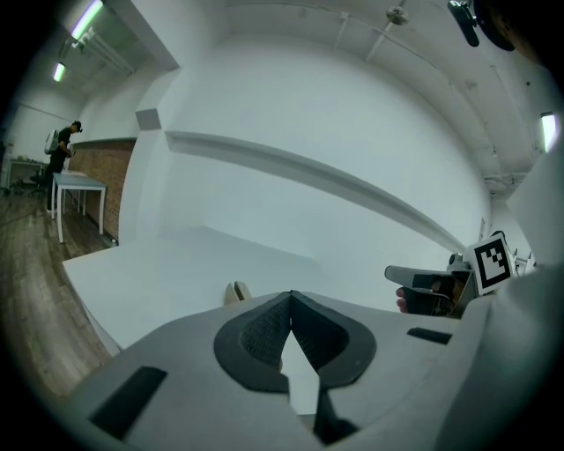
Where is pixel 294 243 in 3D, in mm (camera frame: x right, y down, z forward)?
(69, 153, 1118)

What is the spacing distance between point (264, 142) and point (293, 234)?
75.6 cm

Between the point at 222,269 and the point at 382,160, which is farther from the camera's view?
the point at 382,160

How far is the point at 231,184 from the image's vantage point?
105.2 centimetres

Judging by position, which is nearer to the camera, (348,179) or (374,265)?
(348,179)

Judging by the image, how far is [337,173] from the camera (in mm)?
983

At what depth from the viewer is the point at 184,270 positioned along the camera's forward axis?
17.13 inches

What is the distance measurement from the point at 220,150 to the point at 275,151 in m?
0.512

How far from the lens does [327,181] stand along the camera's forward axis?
3.493 ft

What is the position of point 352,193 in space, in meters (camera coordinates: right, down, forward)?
(0.578, -0.282, 1.078)

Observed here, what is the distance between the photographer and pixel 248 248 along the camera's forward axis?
0.920m

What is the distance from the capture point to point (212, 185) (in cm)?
104.8

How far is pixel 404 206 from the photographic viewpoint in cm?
102.3

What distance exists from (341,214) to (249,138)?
3.124ft

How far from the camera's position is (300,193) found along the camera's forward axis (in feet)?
3.516

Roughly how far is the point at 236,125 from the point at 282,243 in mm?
1025

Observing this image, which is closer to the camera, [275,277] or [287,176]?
[275,277]

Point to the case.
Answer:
[235,292]
